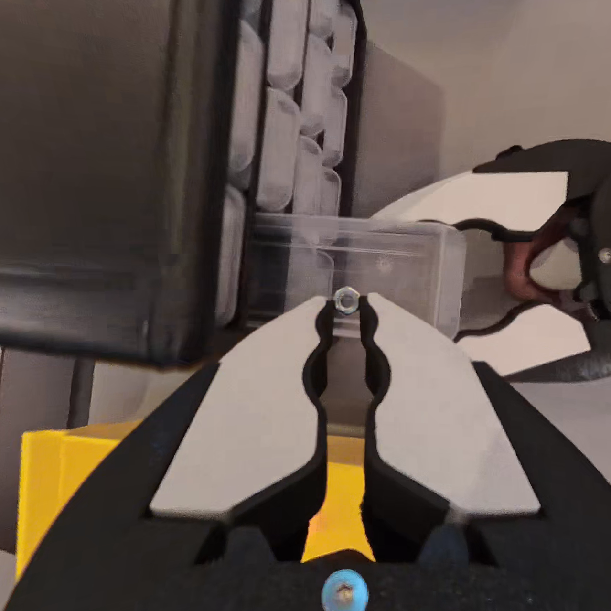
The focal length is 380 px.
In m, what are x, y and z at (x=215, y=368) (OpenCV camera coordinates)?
(-0.021, 0.016, 0.096)

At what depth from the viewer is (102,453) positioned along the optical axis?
0.34 meters

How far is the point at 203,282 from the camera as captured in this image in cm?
13.5

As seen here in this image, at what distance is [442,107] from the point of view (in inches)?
12.37

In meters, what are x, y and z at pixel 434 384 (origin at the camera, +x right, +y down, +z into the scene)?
(0.030, 0.018, 0.084)

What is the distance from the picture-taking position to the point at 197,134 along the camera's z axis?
5.25 inches

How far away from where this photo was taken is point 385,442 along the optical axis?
71 millimetres

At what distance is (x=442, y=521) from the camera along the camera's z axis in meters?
0.06

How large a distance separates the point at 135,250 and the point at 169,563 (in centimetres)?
10.2

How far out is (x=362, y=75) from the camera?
32.5 cm

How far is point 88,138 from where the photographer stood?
14.4 centimetres

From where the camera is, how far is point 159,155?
5.29 inches

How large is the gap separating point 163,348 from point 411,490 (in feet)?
0.31

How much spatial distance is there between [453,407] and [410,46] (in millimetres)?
348

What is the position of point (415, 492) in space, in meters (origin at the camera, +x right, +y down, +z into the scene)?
(0.019, 0.032, 0.062)

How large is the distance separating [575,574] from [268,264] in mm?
170
